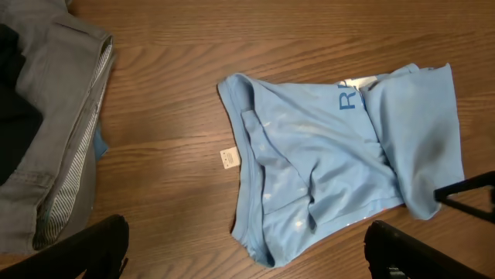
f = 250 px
From the wrist camera view, how far is the small white tag seen at x=229, y=154 from the fingertips? -> 25.9 cm
From the wrist camera view, how far is the grey garment seen at x=64, y=45 from the fingertips? -> 25.5 cm
